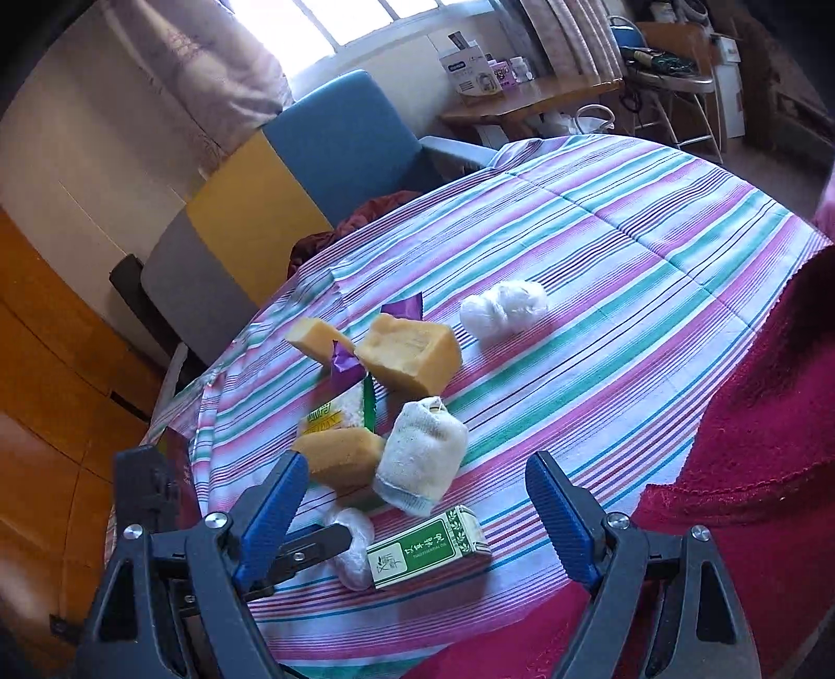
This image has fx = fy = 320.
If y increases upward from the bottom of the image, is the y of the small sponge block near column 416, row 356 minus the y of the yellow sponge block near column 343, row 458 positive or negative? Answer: positive
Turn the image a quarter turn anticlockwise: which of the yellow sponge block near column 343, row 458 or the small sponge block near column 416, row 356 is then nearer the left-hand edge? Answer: the small sponge block
